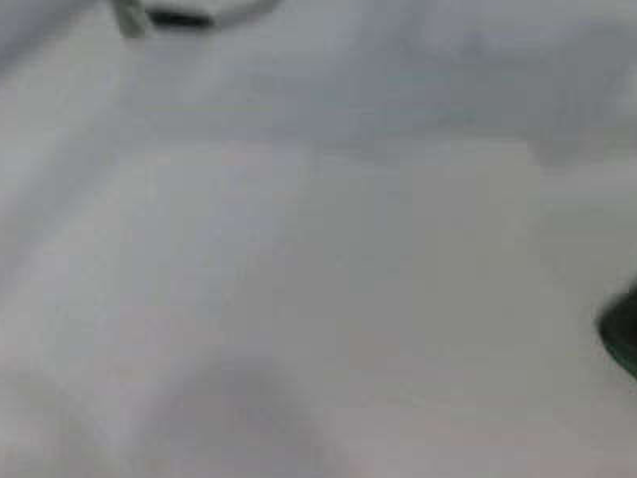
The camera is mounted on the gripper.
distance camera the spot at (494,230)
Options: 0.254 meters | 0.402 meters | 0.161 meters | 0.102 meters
0.402 meters
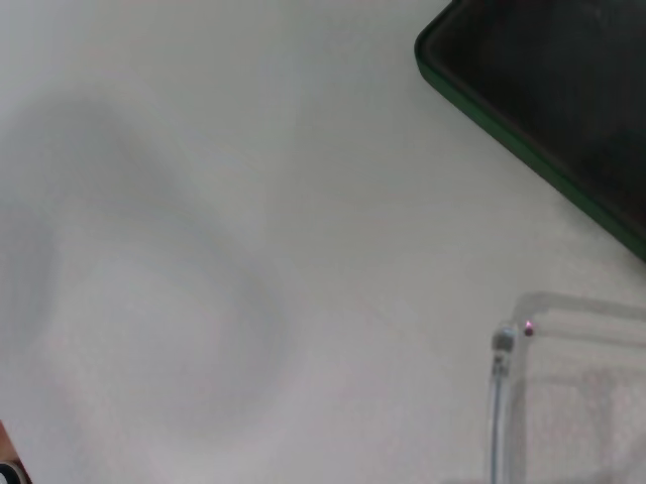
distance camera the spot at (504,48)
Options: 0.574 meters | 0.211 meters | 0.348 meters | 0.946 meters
0.211 meters
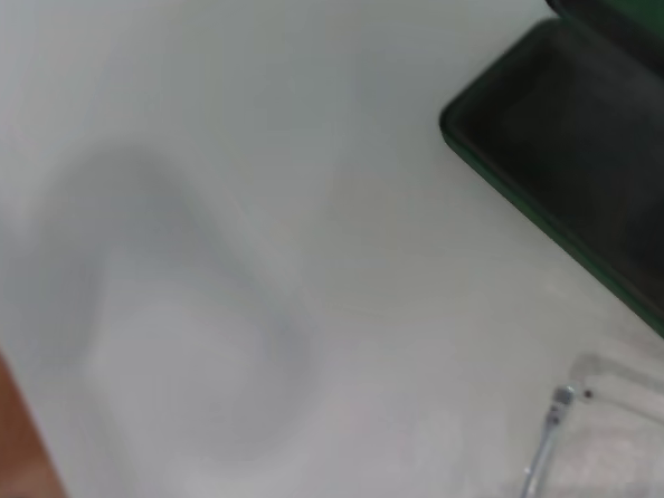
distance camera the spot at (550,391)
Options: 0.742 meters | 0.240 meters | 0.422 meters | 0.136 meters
0.240 meters
